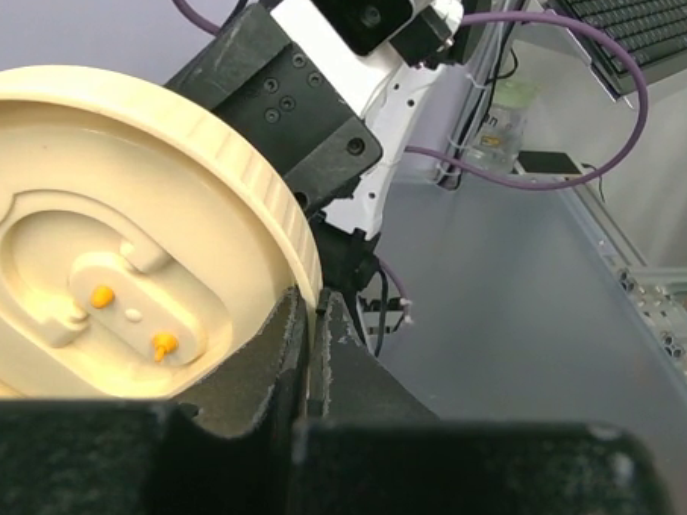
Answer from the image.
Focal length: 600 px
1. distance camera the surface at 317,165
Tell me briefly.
It's 231 mm away.
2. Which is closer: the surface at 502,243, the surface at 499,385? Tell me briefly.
The surface at 499,385 is nearer.
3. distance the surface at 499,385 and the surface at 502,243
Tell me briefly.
Roughly 264 mm.
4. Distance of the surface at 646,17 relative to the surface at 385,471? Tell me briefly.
Roughly 871 mm in a straight line.
